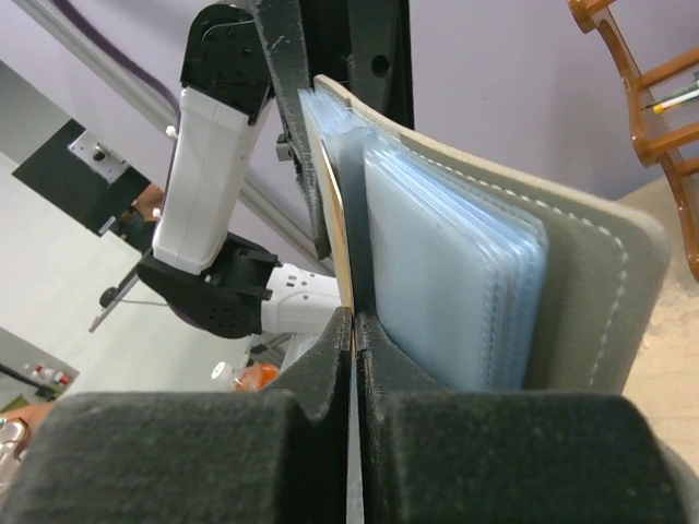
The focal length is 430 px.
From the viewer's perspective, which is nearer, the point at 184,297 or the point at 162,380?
the point at 184,297

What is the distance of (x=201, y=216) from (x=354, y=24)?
0.802 feet

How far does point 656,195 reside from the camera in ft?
1.840

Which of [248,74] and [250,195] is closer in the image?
[248,74]

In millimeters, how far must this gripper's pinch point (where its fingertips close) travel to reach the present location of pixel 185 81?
232

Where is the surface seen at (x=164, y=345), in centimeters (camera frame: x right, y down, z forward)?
(-121.7, 49.1, 269.8)

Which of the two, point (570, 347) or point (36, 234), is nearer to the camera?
point (570, 347)

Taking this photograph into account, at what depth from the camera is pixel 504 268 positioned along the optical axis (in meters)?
0.075

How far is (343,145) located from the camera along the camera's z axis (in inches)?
4.62

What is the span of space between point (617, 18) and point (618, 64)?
105 mm

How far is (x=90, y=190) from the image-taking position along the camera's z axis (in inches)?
40.96

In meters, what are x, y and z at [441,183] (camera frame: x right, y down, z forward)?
(0.019, -0.019, 0.096)

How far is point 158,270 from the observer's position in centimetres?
40.2

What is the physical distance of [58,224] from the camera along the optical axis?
2582mm

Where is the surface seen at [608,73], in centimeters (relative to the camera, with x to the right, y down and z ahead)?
(32.2, -24.8, 54.0)

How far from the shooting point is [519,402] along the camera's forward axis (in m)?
0.034

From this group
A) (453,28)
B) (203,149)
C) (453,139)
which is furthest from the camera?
(453,139)

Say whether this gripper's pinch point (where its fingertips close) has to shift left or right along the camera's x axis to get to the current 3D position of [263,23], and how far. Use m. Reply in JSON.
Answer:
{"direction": "left", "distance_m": 0.039}

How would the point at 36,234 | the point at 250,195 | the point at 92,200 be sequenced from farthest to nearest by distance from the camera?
the point at 36,234, the point at 92,200, the point at 250,195

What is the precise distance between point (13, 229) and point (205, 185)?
9.042ft

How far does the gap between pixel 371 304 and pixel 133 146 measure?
983 mm

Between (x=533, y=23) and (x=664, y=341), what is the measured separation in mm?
398

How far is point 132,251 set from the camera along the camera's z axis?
9.261 ft

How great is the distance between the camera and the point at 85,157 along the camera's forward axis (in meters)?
1.018

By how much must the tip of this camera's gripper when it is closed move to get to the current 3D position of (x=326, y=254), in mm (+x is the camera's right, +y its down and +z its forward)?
(-12, -21, 38)

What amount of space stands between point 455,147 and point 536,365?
603mm

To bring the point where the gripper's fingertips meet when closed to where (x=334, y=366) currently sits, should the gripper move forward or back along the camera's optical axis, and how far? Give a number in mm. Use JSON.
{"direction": "back", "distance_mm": 59}
